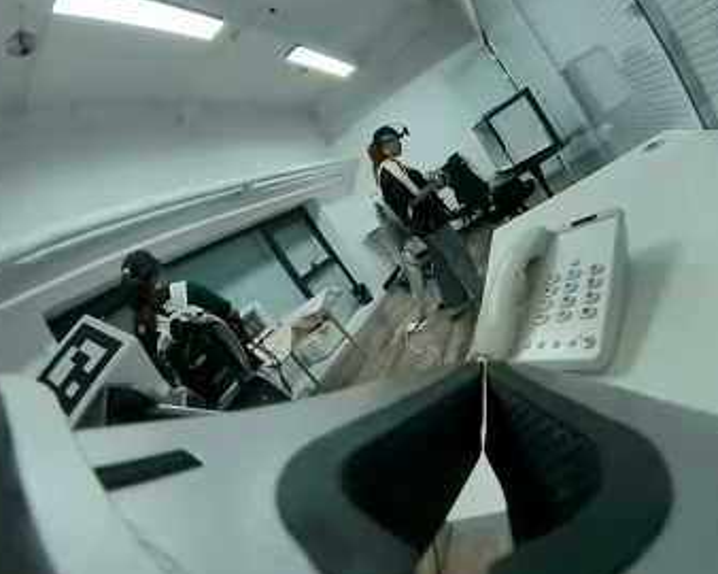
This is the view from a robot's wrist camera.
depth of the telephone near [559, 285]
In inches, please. 12.5
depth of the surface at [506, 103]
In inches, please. 66.1
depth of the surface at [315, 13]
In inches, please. 115.5
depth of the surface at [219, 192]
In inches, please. 117.7
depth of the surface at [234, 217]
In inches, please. 128.5
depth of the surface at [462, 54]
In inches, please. 136.6
